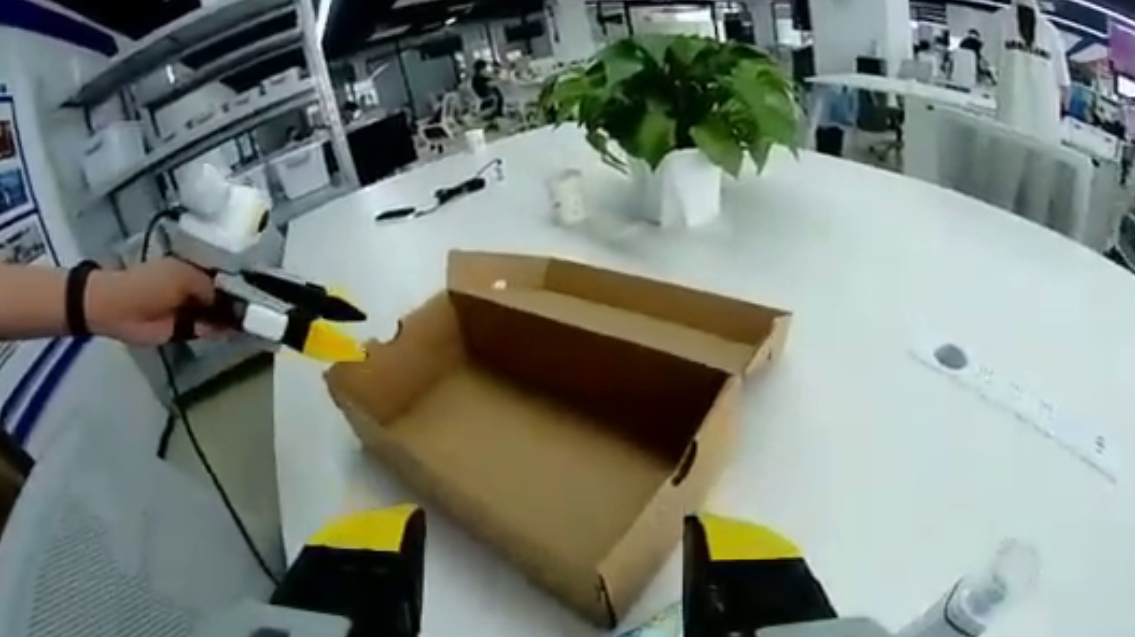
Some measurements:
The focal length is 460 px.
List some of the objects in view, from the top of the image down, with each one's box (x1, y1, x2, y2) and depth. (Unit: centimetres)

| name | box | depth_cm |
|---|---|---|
| green potted plant | [538, 34, 799, 226] | 56.2 |
| white cup | [547, 170, 588, 226] | 74.2 |
| open cardboard box | [327, 252, 790, 626] | 38.0 |

